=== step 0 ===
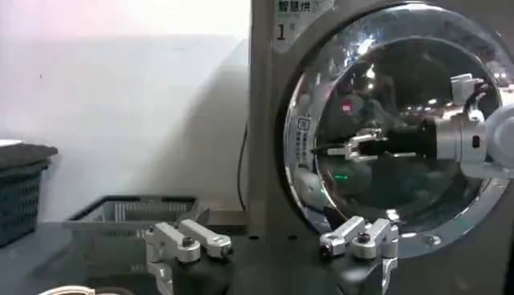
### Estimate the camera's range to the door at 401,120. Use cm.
Approximately 59.8cm.

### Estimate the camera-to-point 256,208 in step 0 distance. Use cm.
The depth is 63.2cm.

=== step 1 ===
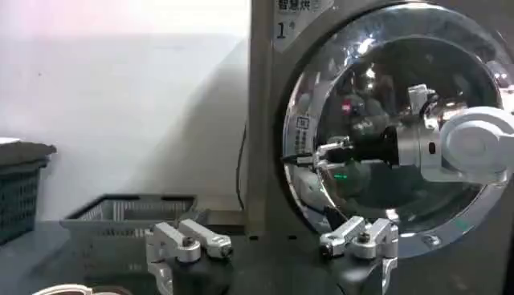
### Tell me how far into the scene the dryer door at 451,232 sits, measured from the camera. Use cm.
The dryer door at 451,232 sits about 62.4cm away.

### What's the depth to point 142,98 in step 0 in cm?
132.4cm.

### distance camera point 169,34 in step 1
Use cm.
I'd say 126.9cm.

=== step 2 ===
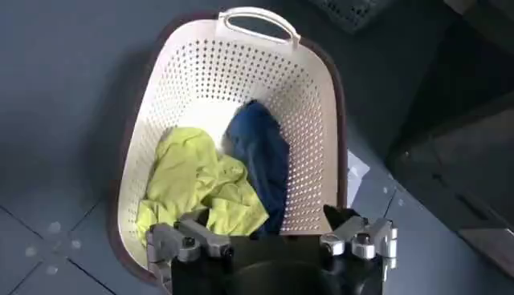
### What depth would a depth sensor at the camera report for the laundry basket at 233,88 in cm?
It's 59.5cm away.

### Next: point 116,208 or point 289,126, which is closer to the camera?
Going with point 116,208.

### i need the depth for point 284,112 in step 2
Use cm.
I'd estimate 58.1cm.

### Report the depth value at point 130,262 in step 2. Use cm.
Looks like 27.7cm.

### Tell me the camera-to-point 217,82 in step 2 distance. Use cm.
Around 58.4cm.

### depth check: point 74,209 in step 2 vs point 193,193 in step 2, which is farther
That would be point 74,209 in step 2.

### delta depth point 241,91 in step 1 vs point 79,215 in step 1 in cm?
Just about 32.4cm.

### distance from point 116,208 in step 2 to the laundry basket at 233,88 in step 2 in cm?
About 37.7cm, straight-line.

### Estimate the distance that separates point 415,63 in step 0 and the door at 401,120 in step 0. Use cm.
Roughly 12.7cm.

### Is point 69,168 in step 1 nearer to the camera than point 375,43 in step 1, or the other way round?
Point 375,43 in step 1, it seems.

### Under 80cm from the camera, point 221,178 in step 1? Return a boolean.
false

